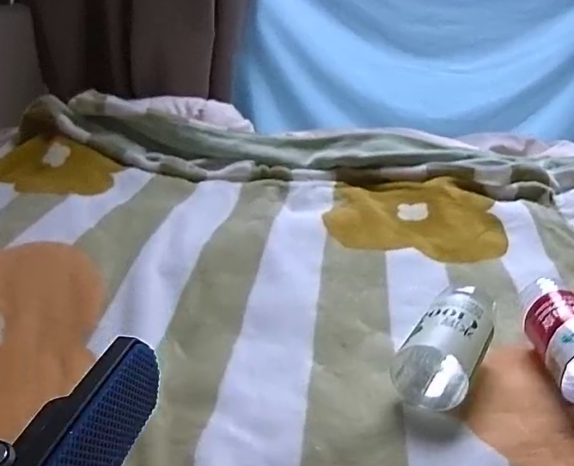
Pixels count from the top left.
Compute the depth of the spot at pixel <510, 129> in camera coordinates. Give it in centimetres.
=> 121.1
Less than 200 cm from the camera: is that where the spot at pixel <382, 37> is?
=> yes
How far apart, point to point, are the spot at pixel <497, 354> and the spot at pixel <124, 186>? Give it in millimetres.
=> 535
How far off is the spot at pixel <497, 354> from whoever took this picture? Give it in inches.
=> 17.1
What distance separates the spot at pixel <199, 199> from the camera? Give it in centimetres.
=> 71.4
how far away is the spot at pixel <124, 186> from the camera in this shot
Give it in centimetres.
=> 72.5
